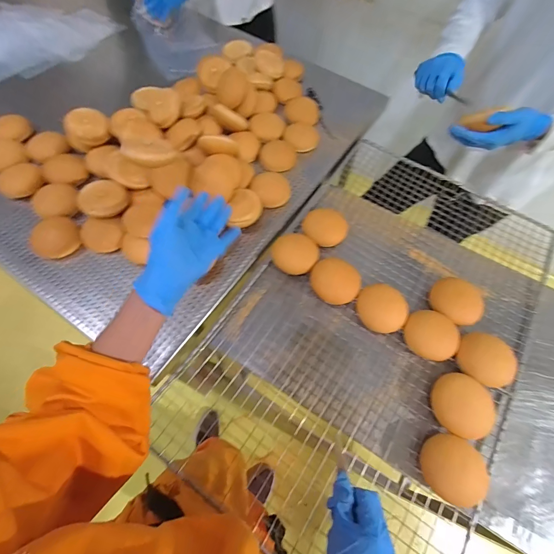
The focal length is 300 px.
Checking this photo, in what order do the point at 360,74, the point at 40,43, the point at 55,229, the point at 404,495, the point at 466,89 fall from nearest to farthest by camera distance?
the point at 404,495 < the point at 55,229 < the point at 466,89 < the point at 40,43 < the point at 360,74

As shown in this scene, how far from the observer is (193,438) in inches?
19.77

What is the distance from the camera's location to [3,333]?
154.2 centimetres

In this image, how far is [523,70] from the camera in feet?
2.34

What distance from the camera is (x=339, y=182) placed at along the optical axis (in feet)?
4.09

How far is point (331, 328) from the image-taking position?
0.60m

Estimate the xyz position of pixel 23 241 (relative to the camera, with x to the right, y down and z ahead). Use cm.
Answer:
(-56.0, -7.7, 66.5)

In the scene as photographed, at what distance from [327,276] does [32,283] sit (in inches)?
23.93

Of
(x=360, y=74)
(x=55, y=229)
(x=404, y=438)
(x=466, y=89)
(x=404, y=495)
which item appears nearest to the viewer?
(x=404, y=495)

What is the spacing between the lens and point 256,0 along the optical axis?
43.92 inches

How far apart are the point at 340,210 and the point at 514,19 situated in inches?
23.73

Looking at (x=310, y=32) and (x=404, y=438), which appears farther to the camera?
(x=310, y=32)

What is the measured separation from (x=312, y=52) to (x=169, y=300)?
1710 mm

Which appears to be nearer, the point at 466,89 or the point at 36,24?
the point at 466,89

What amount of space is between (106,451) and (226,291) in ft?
1.18

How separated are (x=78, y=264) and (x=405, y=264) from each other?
2.380 feet

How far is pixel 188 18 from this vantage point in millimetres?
1086

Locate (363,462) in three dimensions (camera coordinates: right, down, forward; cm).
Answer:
(14.4, 30.8, 49.4)

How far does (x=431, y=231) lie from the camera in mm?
730

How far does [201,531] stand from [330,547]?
147mm

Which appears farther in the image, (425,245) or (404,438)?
(425,245)

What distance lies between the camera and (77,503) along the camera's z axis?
0.32 meters

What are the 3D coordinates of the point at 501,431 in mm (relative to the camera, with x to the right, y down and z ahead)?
(389, 269, 516)
